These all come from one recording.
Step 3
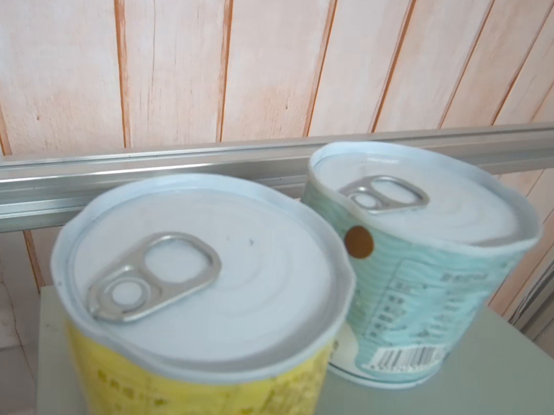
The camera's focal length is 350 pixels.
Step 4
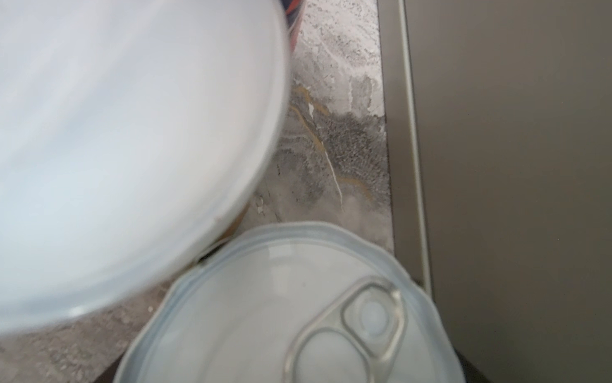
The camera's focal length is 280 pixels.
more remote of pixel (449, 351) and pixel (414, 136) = pixel (414, 136)
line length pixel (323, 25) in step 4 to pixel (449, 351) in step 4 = 15.0 cm
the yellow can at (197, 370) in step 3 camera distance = 6.1 cm
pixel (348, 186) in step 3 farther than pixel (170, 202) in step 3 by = 3.1 cm
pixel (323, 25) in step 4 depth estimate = 15.4 cm
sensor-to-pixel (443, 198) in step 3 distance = 14.4 cm
